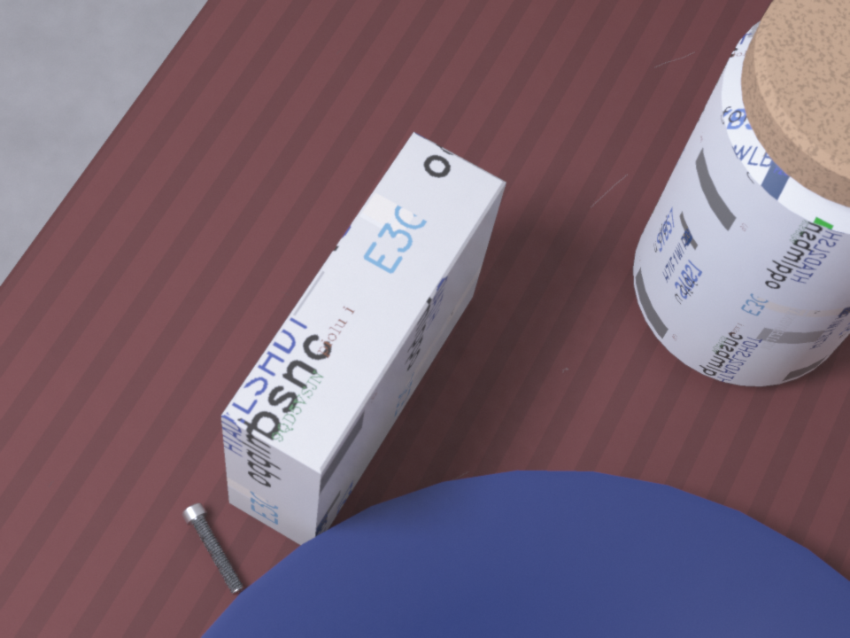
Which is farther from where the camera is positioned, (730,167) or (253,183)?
(253,183)

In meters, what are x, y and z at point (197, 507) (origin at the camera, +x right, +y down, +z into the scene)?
(-0.062, 0.051, 0.413)

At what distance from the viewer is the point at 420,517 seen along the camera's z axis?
1.322 feet

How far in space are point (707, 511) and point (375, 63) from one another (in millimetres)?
177

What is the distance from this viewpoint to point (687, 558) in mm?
409

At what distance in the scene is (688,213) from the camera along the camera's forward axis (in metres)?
0.396

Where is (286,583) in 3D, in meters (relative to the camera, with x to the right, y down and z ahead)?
(-0.036, 0.069, 0.392)

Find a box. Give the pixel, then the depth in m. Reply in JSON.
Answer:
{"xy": [359, 341], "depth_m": 0.364}

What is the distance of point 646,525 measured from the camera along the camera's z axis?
0.410 metres

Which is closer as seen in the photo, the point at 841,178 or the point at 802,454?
the point at 841,178

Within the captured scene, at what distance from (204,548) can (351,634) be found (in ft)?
0.161

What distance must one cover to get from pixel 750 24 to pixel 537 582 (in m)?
0.208

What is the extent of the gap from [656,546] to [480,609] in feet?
0.167

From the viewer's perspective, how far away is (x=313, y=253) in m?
0.453

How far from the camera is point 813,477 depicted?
439 mm

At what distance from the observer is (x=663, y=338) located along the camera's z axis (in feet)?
1.451

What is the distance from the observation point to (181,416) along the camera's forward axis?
42.9 centimetres
